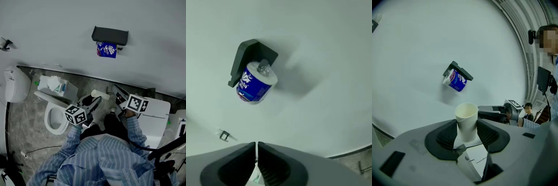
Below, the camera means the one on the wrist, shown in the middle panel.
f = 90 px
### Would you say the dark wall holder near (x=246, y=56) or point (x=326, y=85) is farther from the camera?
point (x=326, y=85)

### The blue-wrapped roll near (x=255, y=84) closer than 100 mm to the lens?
no

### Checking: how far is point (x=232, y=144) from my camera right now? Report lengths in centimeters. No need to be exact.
139 cm

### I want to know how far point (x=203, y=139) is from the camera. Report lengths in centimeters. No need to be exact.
140 cm

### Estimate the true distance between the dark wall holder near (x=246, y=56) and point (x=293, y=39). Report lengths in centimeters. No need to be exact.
15 cm

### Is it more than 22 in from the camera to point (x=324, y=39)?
no

